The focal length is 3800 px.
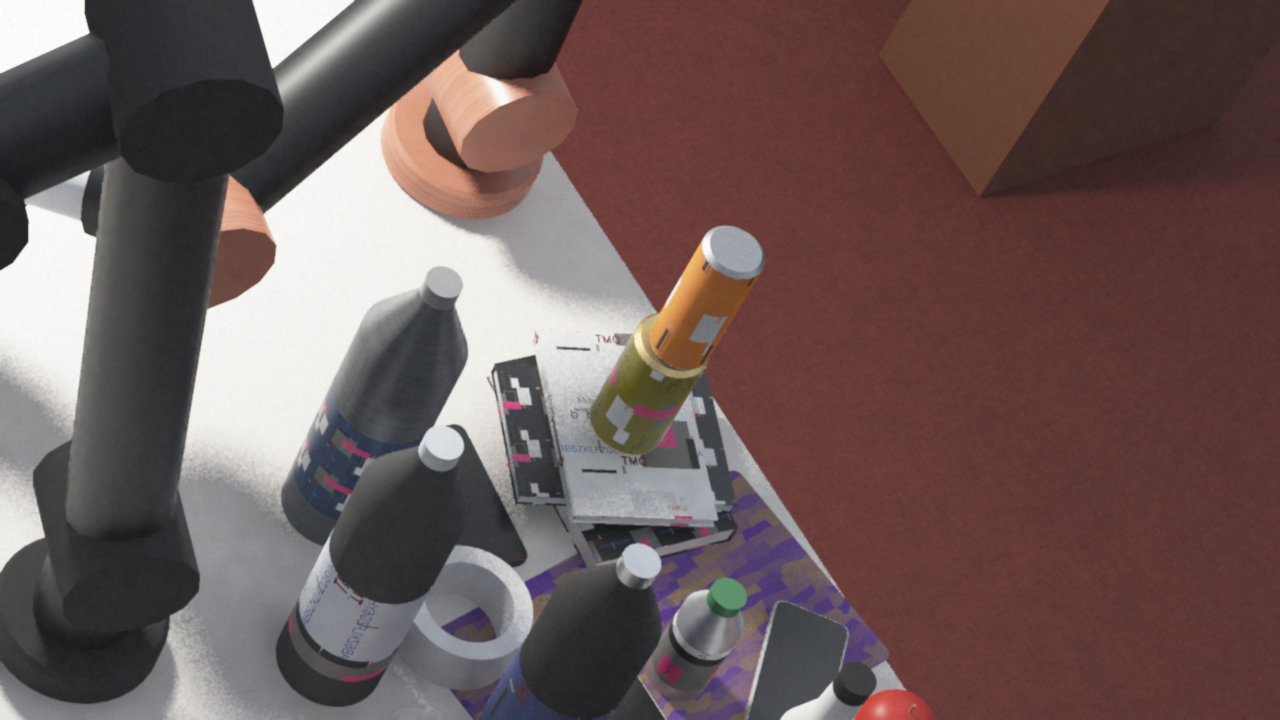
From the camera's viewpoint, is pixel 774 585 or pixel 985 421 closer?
pixel 774 585

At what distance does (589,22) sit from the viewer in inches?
180.73

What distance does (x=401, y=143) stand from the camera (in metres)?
3.336

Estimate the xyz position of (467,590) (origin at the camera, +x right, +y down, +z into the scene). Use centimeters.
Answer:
(-14.1, 18.8, 310.8)

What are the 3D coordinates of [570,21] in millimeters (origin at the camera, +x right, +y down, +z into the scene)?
(-59, -286, 3214)

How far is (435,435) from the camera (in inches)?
110.44

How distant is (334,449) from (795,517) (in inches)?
51.55

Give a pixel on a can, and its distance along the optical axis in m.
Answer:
(707, 297), 3.039 m

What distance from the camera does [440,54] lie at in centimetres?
303.4

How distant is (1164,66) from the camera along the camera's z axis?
181.64 inches

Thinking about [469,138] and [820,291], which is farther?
[820,291]

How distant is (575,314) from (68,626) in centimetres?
62.7

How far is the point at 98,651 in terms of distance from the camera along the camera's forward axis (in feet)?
9.600

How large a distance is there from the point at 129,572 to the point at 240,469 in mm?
320

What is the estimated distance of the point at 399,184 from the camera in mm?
3349

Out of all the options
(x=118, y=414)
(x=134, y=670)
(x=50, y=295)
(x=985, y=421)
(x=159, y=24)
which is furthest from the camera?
(x=985, y=421)

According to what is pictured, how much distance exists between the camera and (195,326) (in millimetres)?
2606

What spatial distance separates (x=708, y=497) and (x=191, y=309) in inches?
29.09
